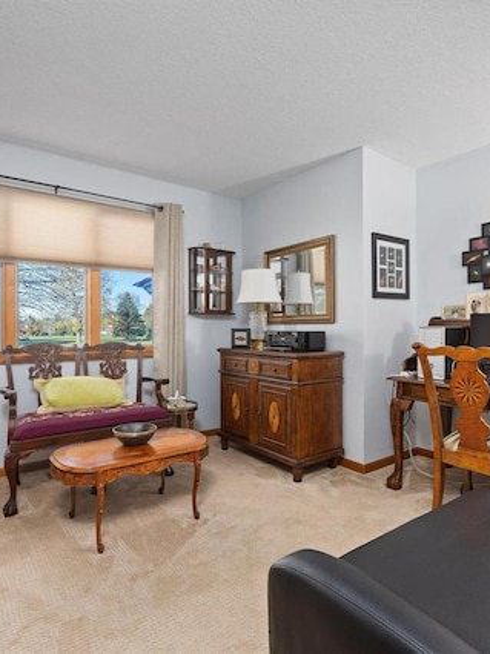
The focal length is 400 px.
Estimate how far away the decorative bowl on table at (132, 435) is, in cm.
232.4
